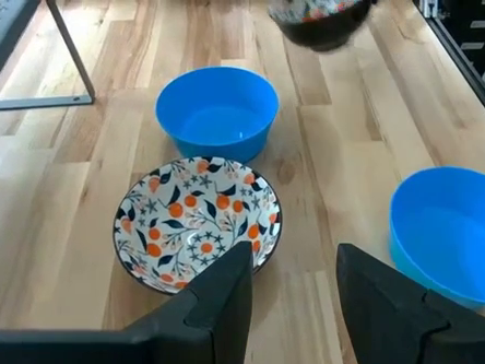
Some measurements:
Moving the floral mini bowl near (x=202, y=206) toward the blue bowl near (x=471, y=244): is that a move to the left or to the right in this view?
right
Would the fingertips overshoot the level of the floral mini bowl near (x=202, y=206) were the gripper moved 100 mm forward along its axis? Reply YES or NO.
NO
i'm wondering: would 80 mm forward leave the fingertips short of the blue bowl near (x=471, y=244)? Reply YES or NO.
YES
